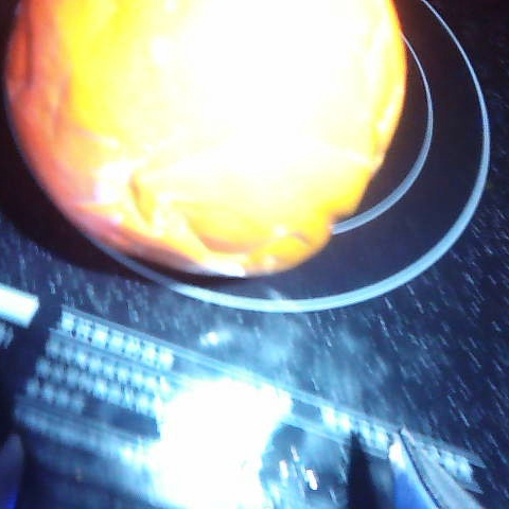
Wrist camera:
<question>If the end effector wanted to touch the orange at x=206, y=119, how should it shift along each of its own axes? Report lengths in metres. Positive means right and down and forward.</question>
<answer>(+0.002, -0.060, +0.014)</answer>
